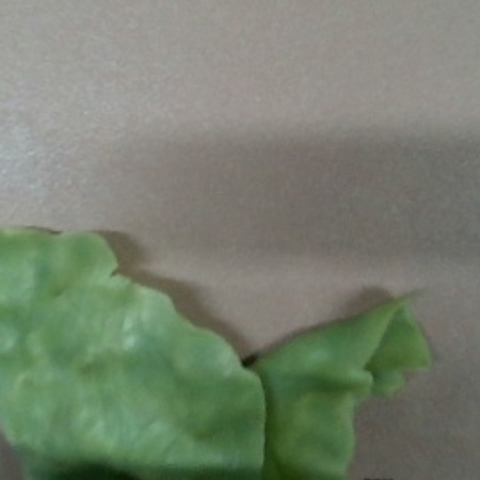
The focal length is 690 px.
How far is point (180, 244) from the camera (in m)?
0.171
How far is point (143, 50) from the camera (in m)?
0.165
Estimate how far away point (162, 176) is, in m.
0.169
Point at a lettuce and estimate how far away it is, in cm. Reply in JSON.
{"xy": [175, 461], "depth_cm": 15.7}
